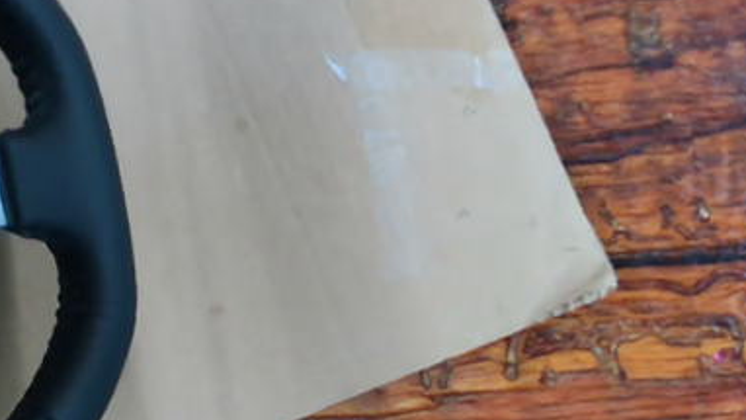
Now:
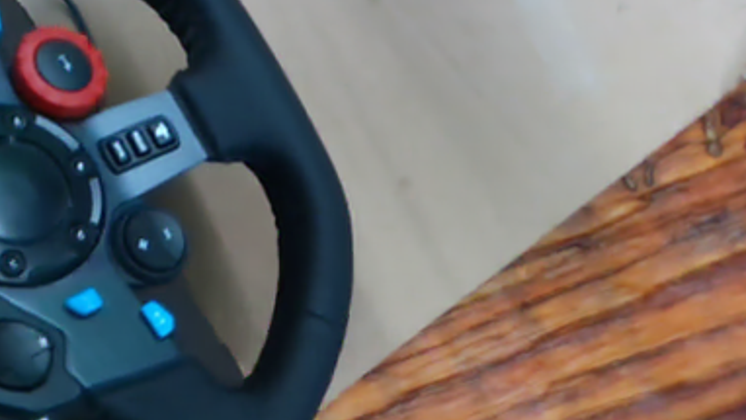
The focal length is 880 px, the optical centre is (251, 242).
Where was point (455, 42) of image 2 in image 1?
[305, 193]
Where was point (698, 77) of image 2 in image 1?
[514, 300]
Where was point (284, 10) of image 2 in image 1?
[153, 108]
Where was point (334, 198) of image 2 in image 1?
[122, 307]
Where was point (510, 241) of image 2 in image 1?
[299, 401]
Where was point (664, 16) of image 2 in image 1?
[499, 234]
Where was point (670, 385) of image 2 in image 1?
out of view
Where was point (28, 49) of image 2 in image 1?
out of view
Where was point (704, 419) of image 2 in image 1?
out of view
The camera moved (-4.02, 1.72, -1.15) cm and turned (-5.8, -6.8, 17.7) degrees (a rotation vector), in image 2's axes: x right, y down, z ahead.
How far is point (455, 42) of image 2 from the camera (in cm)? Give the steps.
In image 1: (305, 193)
Lens distortion: small
Corrected for the turn = (305, 193) rotated by (5.8, 6.8, -17.7) degrees = (379, 72)
Disparity in x = 379 − 455 = -76 px
Pixels from centre = 379 − 251 = 128 px
Depth = (focal length × move right − pixels from centre × move ahead) ÷ disparity = (880 × (-4.02) − 128 × (-1.15)) ÷ (-76) = (-3537.6 − (-147.2)) ÷ (-76) = -3390.4 ÷ (-76) = 44.6 cm
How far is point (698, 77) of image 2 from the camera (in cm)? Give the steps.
In image 1: (514, 300)
Lens distortion: small
Corrected for the turn = (514, 300) rotated by (5.8, 6.8, -17.7) degrees = (624, 110)
Disparity in x = 624 − 698 = -74 px
Pixels from centre = 624 − 251 = 373 px
Depth = (focal length × move right − pixels from centre × move ahead) ÷ disparity = (880 × (-4.02) − 373 × (-1.15)) ÷ (-74) = (-3537.6 − (-428.95)) ÷ (-74) = -3108.65 ÷ (-74) = 42.0 cm
